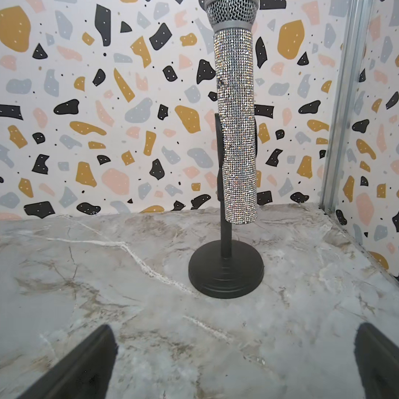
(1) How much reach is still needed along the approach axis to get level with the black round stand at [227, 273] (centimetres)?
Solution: 20.0 centimetres
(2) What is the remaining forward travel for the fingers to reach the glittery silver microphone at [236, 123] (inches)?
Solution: 7.7 inches
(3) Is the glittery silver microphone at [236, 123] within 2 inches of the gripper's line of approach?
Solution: Yes
